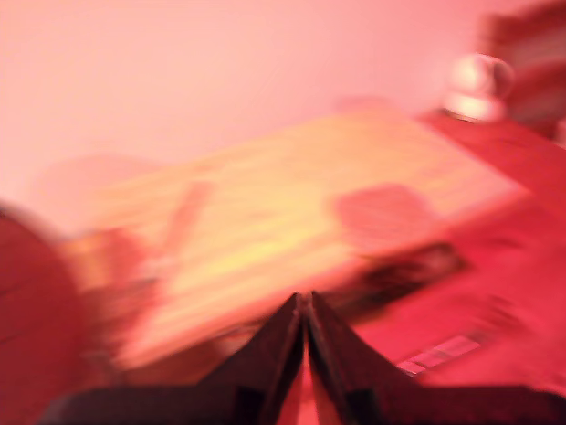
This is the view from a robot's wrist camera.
[request] Compute the norm of the vector from the point at (162, 154) to the point at (382, 294).
(a) 7.8 inches (b) 17.0 inches
[reply] b
[request] Compute the norm of the vector from the point at (138, 31) to the point at (505, 94).
(a) 30.3 inches (b) 56.2 inches
[reply] a
[request] Compute the norm of the vector from the point at (375, 321) to the point at (328, 66).
(a) 18.0 inches (b) 8.5 inches (c) 38.1 inches (d) 4.1 inches
[reply] a
[request] Distance from camera to the point at (138, 31): does it exceed 13 inches?
(a) Yes (b) No
[reply] a
[request] At what distance from the camera does the point at (162, 154) appear?
(a) 28.0 inches (b) 42.9 inches (c) 18.2 inches (d) 11.8 inches
[reply] a
[request] How much distance separates the camera from the point at (375, 321)?
(a) 29.8 inches (b) 20.6 inches (c) 14.3 inches (d) 9.9 inches
[reply] b
[request] which is deeper the point at (328, 66) or the point at (436, 75)
(a) the point at (436, 75) (b) the point at (328, 66)
[reply] a
